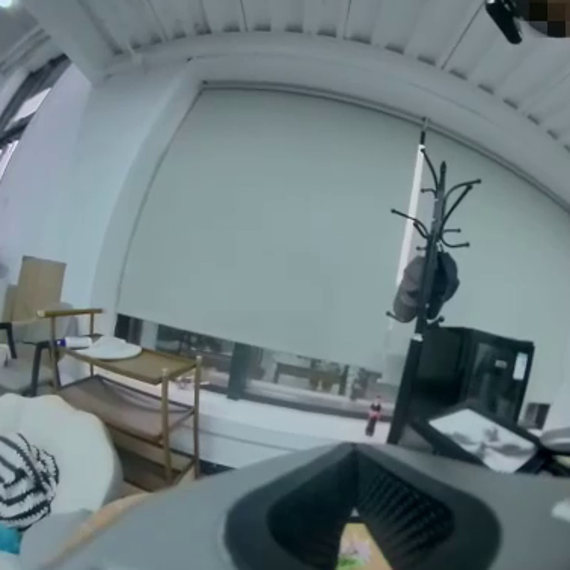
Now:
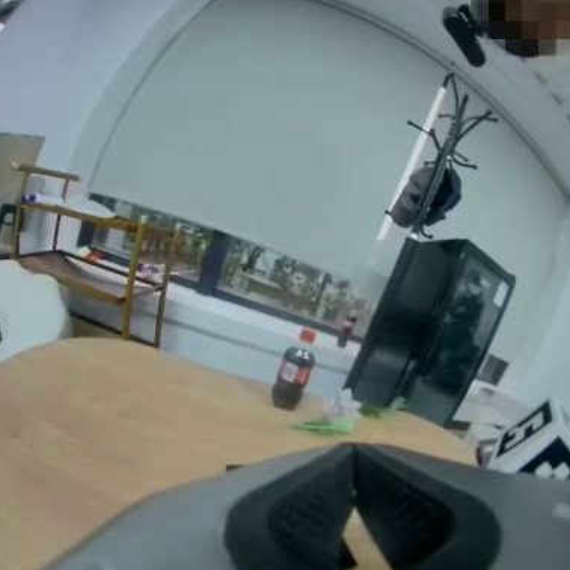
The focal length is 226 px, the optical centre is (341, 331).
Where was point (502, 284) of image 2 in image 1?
[520, 355]
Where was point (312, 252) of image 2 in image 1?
[328, 350]
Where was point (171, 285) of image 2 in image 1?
[203, 396]
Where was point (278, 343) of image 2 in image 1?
[308, 442]
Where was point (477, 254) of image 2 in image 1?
[486, 339]
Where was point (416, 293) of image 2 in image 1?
[432, 383]
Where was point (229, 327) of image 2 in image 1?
[261, 434]
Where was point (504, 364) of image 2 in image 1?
[545, 406]
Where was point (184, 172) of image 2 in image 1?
[198, 292]
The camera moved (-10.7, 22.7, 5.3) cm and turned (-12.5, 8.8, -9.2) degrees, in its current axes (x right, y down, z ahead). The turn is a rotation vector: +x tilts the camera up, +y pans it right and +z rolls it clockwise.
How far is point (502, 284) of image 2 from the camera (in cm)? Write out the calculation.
In image 1: (520, 355)
Lens distortion: too large to triangulate
Estimated depth: about 86.5 cm
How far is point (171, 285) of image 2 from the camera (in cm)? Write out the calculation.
In image 1: (203, 396)
Lens distortion: too large to triangulate
Estimated depth: about 106.4 cm
